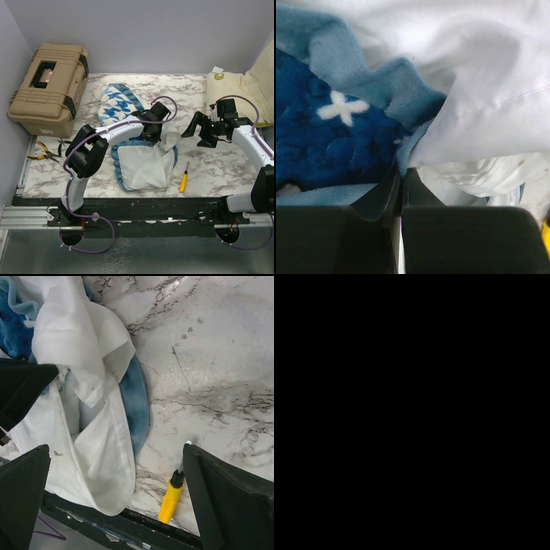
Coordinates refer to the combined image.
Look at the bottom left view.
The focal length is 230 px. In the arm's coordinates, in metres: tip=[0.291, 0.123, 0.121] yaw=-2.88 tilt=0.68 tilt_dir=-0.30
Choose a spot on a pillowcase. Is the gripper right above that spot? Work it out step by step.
Pillowcase: pixel (89, 394)
Going straight down, the gripper lands at: (183, 392)
Offset right in the image ≈ -0.078 m
Offset up in the image ≈ -0.003 m
Image right, in the arm's axes = (cos(yaw), sin(yaw)) = (cos(-2.88), sin(-2.88)) = (-0.966, -0.259)
Image up, in the arm's axes = (-sin(yaw), cos(yaw)) = (0.259, -0.966)
Move = offset right × image right + offset up × image up = -0.078 × (-0.966, -0.259) + (-0.003) × (0.259, -0.966) = (0.075, 0.023) m
Target = tip + move = (0.291, 0.123) + (0.075, 0.023) = (0.366, 0.146) m
Length of the move = √(0.075² + 0.023²) = 0.078 m
Lined up (within 0.02 m)? 0.078 ≥ 0.02, so no
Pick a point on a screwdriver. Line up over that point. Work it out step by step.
Screwdriver: pixel (172, 497)
Going straight down, the gripper lands at: (183, 392)
Offset right in the image ≈ 0.004 m
Offset up in the image ≈ -0.135 m
Image right, in the arm's axes = (cos(yaw), sin(yaw)) = (cos(-2.88), sin(-2.88)) = (-0.966, -0.259)
Image up, in the arm's axes = (-sin(yaw), cos(yaw)) = (0.259, -0.966)
Move = offset right × image right + offset up × image up = 0.004 × (-0.966, -0.259) + (-0.135) × (0.259, -0.966) = (-0.039, 0.129) m
Target = tip + move = (0.291, 0.123) + (-0.039, 0.129) = (0.252, 0.252) m
Length of the move = √((-0.039)² + 0.129²) = 0.135 m
Lined up before the move (within 0.02 m)? 0.135 ≥ 0.02, so no
